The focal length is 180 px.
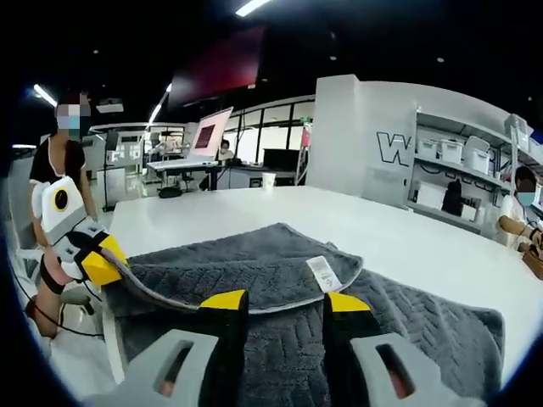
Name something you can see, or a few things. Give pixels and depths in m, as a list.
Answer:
- white bench [254,208]: 0.563 m
- dark grey textured towel [254,263]: 0.228 m
- tag [323,273]: 0.221 m

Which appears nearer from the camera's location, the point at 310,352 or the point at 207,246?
the point at 310,352

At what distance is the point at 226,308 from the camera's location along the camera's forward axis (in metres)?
0.077

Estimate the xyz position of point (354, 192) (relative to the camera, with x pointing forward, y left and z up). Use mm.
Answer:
(2478, -1079, 284)

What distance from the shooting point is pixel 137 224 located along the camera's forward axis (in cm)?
32.2

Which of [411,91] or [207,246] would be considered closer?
[207,246]

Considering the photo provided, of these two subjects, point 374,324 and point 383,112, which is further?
point 383,112

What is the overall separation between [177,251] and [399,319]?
312 mm

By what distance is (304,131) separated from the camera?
2.653 metres

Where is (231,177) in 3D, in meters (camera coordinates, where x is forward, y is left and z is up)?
(2.591, 0.745, 0.520)

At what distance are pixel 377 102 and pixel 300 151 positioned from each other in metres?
1.547

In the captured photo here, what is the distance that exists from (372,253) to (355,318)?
29.5cm

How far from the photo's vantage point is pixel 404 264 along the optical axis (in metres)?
0.283

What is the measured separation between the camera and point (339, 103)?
7.620ft

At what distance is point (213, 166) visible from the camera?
68.1 cm

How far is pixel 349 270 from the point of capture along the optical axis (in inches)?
9.18

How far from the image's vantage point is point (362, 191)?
2.404 m

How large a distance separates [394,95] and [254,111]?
145.22 inches
